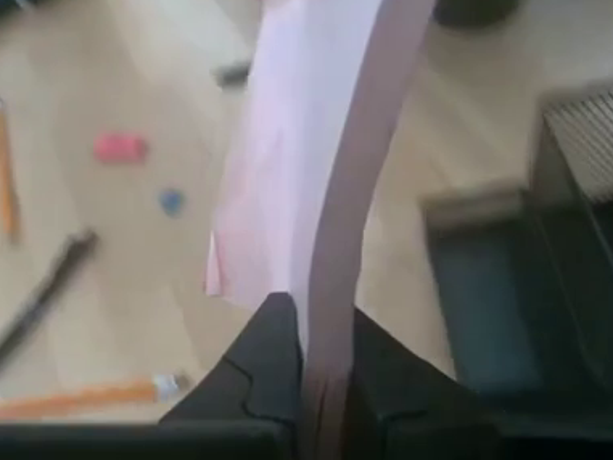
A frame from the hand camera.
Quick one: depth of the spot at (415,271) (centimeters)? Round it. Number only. 31
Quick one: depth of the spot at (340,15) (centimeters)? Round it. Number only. 9
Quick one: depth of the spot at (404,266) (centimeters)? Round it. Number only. 31
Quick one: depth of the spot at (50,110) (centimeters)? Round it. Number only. 46
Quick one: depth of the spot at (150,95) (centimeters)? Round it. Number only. 43
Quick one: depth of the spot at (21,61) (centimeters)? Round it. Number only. 50
